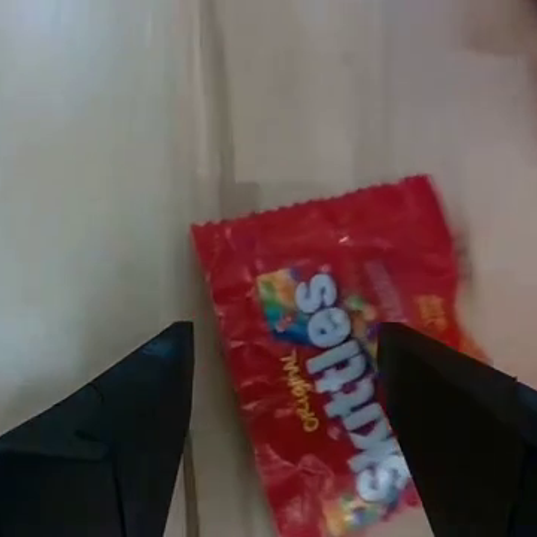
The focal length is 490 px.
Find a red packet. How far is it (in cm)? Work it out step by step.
Location: (333, 266)
Edges: (313, 202), (397, 510)
Apparent span = sqrt((397 - 313)^2 + (510 - 202)^2) = 319 px
Physical span ≈ 7.9 cm
Distance from the camera = focal length * physical span / apparent span = 490 * 7.9 / 319 = 12.1 cm
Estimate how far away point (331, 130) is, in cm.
13.6
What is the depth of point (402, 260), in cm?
12.9
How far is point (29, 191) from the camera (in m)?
0.111
